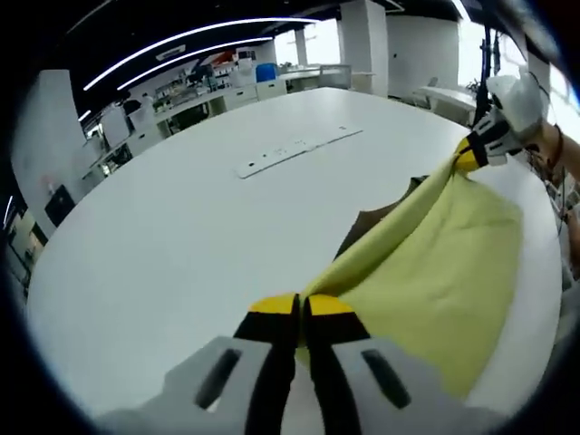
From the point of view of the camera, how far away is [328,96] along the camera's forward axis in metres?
0.722

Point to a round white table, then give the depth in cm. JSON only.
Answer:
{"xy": [181, 236], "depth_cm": 22.2}

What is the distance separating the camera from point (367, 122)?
43.8 cm

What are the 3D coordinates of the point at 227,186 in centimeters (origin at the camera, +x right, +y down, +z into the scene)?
(-11.4, -4.5, 28.9)

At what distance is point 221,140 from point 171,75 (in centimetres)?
624.0

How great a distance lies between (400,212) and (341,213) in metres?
0.074

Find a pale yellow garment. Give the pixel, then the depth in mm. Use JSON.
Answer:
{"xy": [426, 264], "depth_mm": 143}

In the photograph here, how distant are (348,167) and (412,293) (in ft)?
0.703

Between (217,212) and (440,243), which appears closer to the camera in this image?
(440,243)

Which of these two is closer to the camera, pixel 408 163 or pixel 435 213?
pixel 435 213

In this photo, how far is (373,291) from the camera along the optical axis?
0.437 ft

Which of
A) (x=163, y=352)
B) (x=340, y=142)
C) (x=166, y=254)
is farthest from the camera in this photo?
(x=340, y=142)

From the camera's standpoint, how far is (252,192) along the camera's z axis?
26.8 cm

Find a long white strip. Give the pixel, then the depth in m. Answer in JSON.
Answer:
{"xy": [299, 149], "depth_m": 0.344}

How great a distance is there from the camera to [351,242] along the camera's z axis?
0.184m

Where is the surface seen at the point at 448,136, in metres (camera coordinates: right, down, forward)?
(0.413, -0.215, 0.377)

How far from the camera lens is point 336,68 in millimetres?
1998

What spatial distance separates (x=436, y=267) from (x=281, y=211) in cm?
18.3

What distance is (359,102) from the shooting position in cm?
60.8

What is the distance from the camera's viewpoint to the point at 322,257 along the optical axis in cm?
18.0

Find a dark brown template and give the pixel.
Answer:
(362,232)
